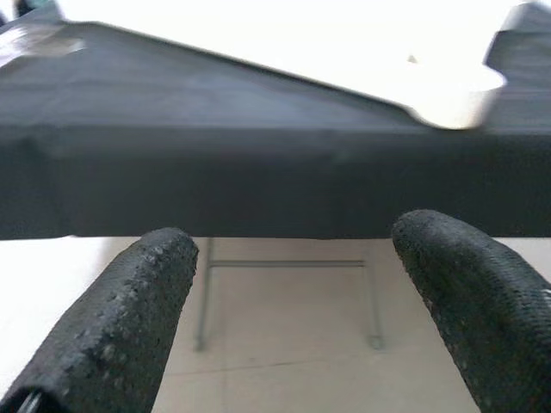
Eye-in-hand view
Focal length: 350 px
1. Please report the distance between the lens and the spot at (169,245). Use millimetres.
87
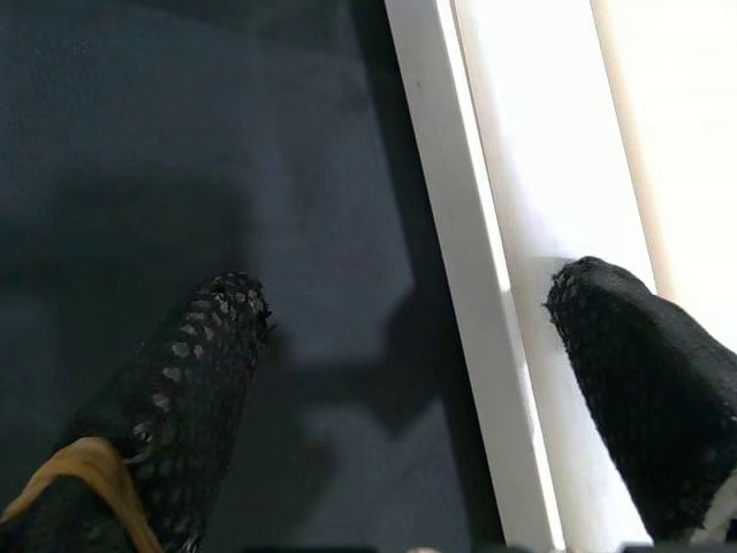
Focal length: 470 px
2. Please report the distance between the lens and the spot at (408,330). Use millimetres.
156
